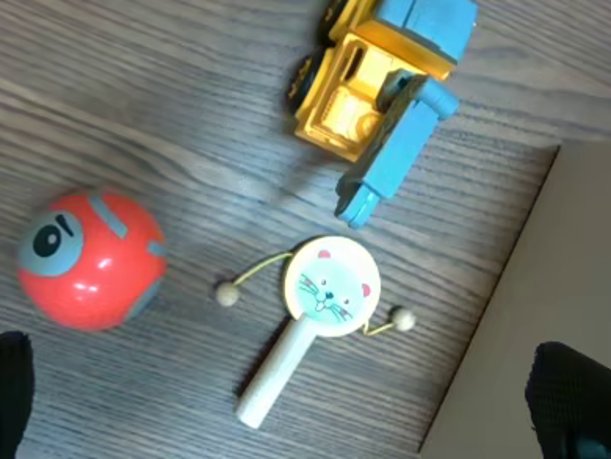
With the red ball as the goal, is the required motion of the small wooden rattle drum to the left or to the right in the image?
left
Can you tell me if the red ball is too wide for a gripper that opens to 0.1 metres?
no
